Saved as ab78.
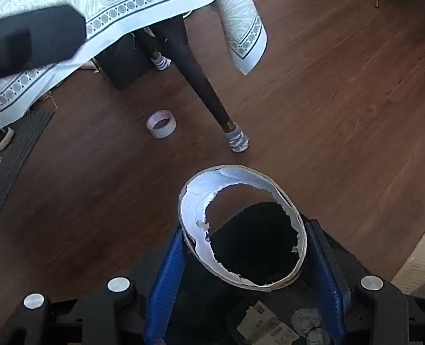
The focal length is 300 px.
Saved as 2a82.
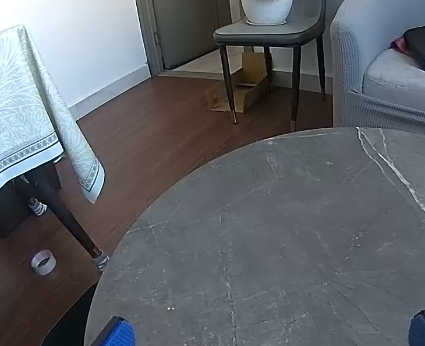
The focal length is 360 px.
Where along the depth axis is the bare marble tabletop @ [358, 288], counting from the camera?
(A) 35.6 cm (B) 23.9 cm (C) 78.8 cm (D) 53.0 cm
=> (B) 23.9 cm
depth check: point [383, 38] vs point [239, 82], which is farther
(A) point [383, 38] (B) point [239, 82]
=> (B) point [239, 82]
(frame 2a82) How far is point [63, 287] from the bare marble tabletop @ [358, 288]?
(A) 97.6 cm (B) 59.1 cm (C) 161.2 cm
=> (A) 97.6 cm
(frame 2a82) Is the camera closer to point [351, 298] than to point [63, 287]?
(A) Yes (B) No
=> (A) Yes
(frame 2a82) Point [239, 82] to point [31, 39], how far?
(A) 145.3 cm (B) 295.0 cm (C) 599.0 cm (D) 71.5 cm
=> (A) 145.3 cm
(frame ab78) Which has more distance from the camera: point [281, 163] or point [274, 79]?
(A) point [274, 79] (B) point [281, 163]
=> (A) point [274, 79]
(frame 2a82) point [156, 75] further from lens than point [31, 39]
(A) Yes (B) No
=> (A) Yes
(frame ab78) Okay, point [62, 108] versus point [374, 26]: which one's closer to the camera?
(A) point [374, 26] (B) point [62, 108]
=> (A) point [374, 26]
